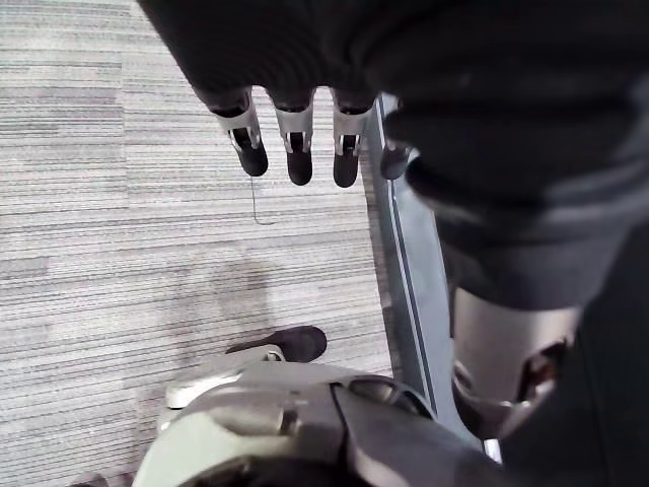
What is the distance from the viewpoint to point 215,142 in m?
0.60

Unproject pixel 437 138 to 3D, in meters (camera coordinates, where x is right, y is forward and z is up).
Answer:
(0.020, 0.060, 0.022)

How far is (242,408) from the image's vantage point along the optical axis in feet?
0.38

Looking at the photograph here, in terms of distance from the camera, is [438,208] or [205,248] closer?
[438,208]

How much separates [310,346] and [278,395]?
45.4 centimetres

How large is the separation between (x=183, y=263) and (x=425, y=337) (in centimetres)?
43.1

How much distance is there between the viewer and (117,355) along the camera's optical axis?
1.633 feet

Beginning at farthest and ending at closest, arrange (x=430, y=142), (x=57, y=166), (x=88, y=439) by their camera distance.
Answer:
(x=57, y=166) > (x=88, y=439) > (x=430, y=142)

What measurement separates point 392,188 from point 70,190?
554mm

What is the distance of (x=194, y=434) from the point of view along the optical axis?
0.374 ft

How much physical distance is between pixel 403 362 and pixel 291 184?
411 millimetres

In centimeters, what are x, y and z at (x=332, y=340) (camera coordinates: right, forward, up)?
(-0.3, 57.9, -16.6)

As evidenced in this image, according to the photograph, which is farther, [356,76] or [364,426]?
[364,426]

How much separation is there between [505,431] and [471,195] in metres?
0.08

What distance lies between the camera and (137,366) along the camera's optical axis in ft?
1.65

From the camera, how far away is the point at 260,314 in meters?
0.56

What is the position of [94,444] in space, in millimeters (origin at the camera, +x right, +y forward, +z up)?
(-366, 468, -295)

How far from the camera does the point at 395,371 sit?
23.30 inches

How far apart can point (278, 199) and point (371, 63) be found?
0.57 metres

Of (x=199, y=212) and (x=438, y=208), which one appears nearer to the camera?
(x=438, y=208)

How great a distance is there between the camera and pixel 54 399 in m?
0.47

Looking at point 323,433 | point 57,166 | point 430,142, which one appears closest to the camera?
point 430,142

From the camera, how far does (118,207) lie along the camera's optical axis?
1.774ft
